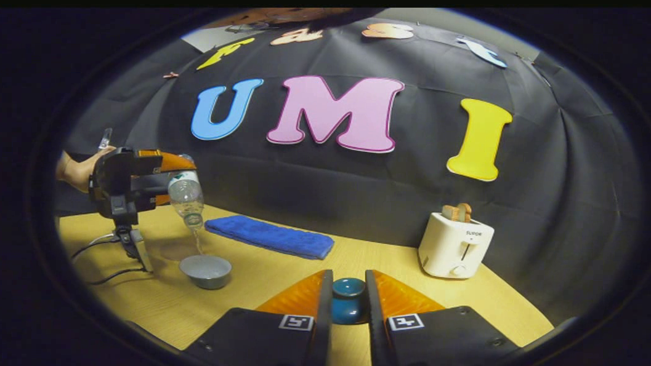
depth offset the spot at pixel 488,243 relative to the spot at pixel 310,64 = -13.4in
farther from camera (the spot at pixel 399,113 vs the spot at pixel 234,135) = the spot at pixel 234,135
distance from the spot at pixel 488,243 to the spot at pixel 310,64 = 32.5in
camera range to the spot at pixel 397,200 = 21.5in
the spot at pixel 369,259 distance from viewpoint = 17.6in
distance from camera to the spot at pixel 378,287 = 4.0in
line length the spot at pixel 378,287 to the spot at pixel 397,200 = 18.8in
